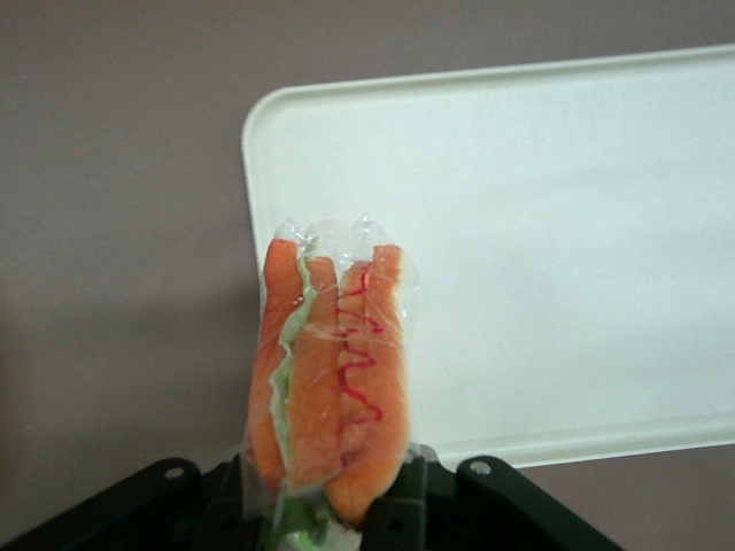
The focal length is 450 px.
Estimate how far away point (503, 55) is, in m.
0.28
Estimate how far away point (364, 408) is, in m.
0.11
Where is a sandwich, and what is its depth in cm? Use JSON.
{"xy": [331, 385], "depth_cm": 11.5}
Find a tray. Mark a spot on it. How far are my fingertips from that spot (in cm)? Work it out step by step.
Where the fingertips would meet: at (337, 424), depth ≈ 16.3 cm
Tray: at (551, 230), depth ≈ 29.7 cm
Ahead = object depth - fingertip depth = 29.7 - 16.3 = 13.4 cm
Right of the fingertips ≈ 13.3 cm
Down from the fingertips ≈ -8.7 cm
Total distance = √(ahead² + right² + down²) = √(13.4² + 13.3² + (-8.7)²) = 20.8 cm
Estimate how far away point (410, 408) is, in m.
0.31
